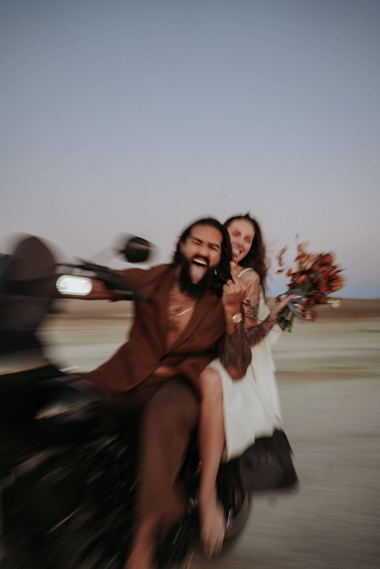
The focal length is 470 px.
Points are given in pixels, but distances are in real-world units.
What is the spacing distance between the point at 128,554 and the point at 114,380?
0.67 metres

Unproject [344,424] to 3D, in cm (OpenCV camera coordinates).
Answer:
(149, 136, 457)

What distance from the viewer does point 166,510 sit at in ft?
5.35

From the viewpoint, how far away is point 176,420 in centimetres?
173

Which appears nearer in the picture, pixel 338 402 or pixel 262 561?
pixel 262 561

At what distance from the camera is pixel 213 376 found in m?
1.99

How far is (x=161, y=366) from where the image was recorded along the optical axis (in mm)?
2145

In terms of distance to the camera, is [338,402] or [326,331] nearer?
[338,402]

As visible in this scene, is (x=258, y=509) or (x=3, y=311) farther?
(x=258, y=509)

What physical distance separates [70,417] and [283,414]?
12.9 feet

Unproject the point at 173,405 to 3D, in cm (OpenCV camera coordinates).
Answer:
(-6, 45, 175)

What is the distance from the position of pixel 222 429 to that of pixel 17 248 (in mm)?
1110

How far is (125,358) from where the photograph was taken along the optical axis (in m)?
2.12

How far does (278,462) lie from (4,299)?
1.54m

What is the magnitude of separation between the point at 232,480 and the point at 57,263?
1.34 meters

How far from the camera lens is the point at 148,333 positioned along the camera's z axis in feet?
7.24

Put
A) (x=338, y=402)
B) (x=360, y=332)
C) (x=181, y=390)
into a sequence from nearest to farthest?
(x=181, y=390)
(x=338, y=402)
(x=360, y=332)

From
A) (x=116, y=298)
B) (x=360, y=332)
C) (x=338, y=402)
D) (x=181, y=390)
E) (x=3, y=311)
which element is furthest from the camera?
(x=360, y=332)

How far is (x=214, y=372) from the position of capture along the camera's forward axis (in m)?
2.02

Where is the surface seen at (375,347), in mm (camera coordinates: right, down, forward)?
(4430, 1509, 11282)

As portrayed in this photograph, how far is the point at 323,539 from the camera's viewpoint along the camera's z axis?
2439 mm

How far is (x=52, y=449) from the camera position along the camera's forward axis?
1380 mm

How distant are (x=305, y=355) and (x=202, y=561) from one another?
26.0 feet
